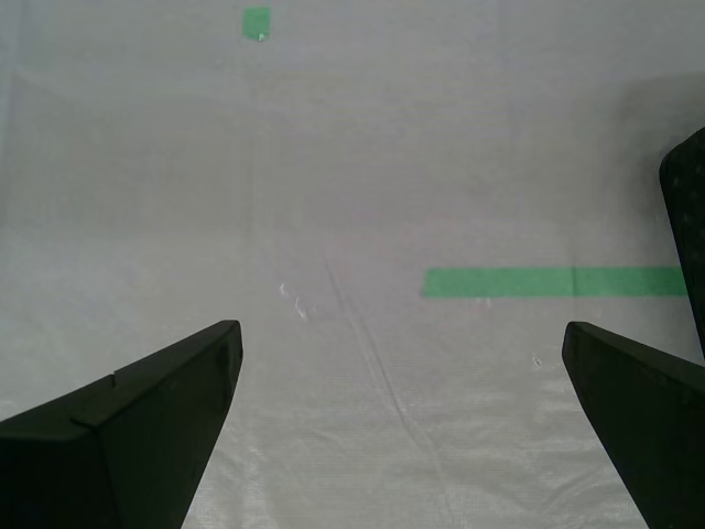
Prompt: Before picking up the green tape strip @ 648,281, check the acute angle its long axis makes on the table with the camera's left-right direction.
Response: 0 deg

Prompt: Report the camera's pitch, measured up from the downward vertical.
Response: 10 deg

